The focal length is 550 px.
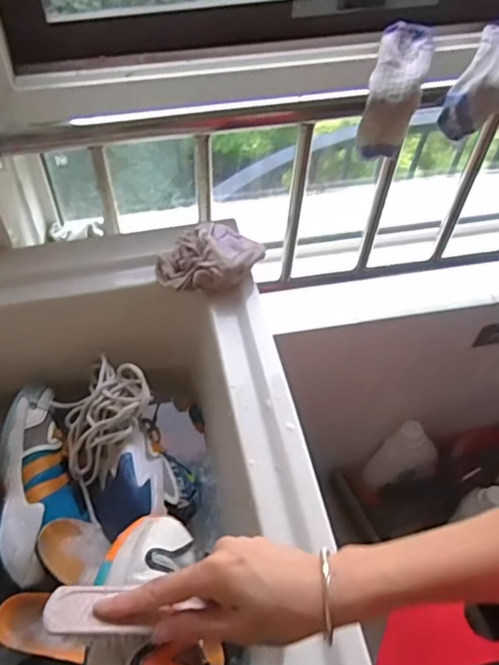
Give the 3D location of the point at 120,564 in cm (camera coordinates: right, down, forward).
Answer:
(-9.5, 17.0, 38.2)

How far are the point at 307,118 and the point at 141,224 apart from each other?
2.147ft

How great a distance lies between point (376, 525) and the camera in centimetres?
146.3

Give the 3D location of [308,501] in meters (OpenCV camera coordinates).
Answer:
(0.054, 0.161, 0.508)

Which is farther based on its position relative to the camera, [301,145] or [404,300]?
[404,300]

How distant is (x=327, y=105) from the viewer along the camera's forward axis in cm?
76.6

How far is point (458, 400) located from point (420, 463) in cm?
20.3

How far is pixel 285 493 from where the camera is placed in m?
0.510

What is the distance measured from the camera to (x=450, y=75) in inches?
31.41

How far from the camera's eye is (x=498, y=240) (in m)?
1.254

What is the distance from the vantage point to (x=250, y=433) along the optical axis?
1.801ft

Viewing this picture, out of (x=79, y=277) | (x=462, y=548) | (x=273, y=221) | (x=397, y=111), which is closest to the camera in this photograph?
(x=462, y=548)

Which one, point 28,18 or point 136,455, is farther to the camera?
point 28,18

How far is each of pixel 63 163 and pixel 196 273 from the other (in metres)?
0.360

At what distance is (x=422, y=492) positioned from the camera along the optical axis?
149.0cm

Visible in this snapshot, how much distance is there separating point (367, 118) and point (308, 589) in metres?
0.637

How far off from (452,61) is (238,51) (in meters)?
0.292

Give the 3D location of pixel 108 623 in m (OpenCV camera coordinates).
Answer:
(-0.090, 0.187, 0.329)

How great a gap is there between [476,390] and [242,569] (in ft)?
4.324

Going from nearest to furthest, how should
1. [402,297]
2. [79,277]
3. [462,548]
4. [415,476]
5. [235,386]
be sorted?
[462,548], [235,386], [79,277], [402,297], [415,476]

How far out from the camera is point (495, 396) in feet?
4.988

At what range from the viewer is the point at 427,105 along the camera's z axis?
31.50 inches

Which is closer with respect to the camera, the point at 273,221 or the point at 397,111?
the point at 397,111
